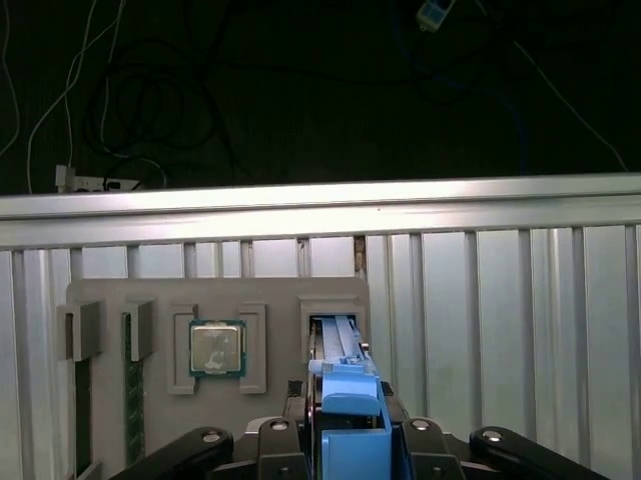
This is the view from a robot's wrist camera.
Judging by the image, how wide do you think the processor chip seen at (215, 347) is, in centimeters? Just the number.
3.6
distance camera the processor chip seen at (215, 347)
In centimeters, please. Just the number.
25.8
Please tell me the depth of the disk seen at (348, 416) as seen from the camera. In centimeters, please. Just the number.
12.5
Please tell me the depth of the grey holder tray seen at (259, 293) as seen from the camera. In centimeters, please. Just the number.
27.0
